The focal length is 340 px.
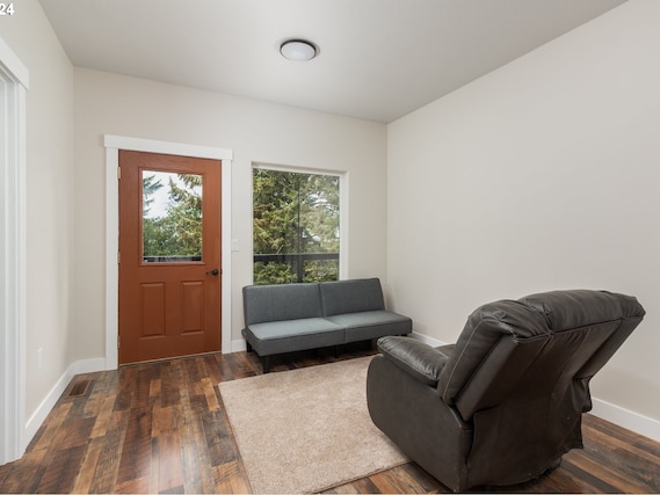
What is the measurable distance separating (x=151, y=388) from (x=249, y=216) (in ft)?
6.12

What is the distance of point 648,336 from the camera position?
81.4 inches

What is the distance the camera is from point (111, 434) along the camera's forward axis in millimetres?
2092

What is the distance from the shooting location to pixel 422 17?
233 centimetres

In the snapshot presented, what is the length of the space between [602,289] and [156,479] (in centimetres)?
294

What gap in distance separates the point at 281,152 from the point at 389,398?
2932 mm

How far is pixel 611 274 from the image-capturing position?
2.24 m

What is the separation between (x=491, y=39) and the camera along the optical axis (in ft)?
8.45

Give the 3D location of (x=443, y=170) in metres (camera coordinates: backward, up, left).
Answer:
(-3.59, 0.82, -1.22)

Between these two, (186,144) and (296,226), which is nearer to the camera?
(186,144)

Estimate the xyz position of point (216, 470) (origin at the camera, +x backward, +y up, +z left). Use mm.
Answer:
(-1760, -1165, 594)

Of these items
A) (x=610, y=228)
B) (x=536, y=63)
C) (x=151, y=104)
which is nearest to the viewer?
(x=610, y=228)

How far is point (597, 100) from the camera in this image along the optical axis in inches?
90.5

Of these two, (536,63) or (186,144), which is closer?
(536,63)

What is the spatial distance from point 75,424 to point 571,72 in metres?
4.22

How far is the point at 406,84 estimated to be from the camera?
3321 millimetres

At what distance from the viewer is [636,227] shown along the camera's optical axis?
2.12 metres

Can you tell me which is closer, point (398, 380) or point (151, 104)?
point (398, 380)

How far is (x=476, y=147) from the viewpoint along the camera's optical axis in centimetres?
322

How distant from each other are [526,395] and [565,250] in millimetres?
1471

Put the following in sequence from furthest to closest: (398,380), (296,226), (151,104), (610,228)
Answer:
(296,226)
(151,104)
(610,228)
(398,380)

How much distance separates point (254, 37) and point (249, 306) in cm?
240

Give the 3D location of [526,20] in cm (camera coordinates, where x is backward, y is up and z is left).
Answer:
(-234, 160, -138)
